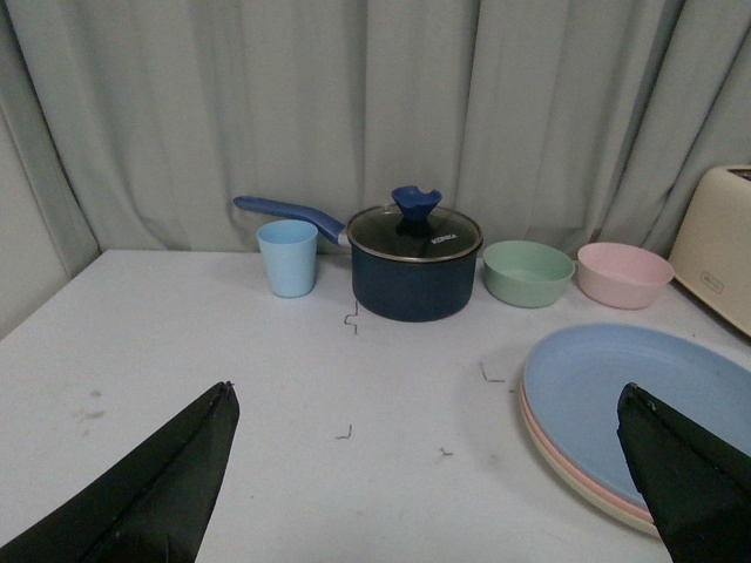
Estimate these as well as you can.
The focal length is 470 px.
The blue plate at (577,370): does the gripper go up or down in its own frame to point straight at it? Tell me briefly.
Go down.
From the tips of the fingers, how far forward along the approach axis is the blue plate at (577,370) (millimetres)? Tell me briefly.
Roughly 296 mm ahead of the tips.
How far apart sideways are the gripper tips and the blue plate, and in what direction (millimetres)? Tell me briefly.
It's 200 mm to the right.
